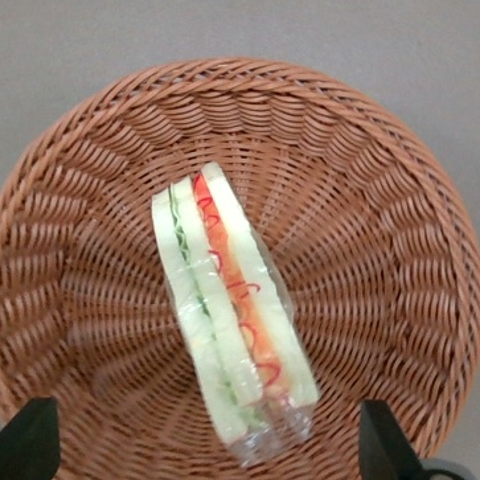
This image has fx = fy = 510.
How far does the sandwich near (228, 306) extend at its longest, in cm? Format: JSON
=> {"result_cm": 14.9}
